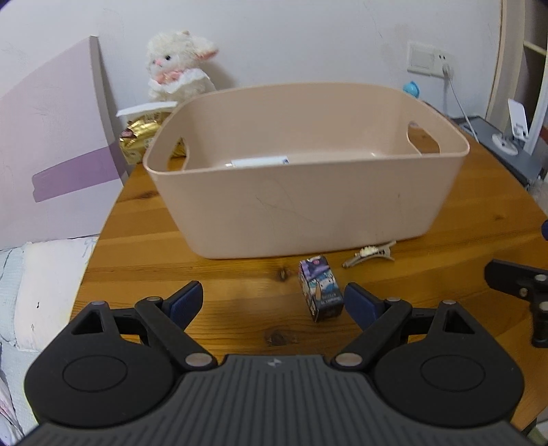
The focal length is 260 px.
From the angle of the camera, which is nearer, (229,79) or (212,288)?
(212,288)

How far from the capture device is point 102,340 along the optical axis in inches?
2.27

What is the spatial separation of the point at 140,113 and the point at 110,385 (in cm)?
45.3

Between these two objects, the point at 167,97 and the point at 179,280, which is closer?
the point at 179,280

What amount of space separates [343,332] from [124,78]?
670 mm

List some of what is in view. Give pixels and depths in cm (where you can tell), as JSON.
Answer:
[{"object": "gold packet", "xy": [140, 138], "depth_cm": 38.7}, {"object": "metal hair clip", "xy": [370, 255], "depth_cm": 22.3}, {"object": "wooden table", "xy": [219, 284], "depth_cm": 23.3}, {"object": "white plush lamb", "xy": [178, 65], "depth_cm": 39.8}, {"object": "beige plastic bin", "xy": [308, 205], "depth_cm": 18.2}, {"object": "white carton", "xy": [259, 161]}]

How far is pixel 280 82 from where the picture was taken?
21.43 inches

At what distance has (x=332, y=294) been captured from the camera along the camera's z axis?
7.62 inches

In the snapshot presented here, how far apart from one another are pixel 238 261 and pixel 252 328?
72 millimetres

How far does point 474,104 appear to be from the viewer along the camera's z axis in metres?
0.581

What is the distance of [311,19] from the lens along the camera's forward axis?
0.434 metres

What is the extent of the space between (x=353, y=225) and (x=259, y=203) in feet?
0.268

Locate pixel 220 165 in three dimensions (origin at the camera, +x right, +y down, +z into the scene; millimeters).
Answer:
(-78, -81, 353)

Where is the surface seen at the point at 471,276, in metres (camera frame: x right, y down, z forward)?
(0.208, 0.057, 0.206)

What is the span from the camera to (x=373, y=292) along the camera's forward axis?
213mm

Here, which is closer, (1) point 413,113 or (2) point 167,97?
(1) point 413,113

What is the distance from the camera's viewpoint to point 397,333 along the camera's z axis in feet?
0.249

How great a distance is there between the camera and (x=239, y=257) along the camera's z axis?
0.237m
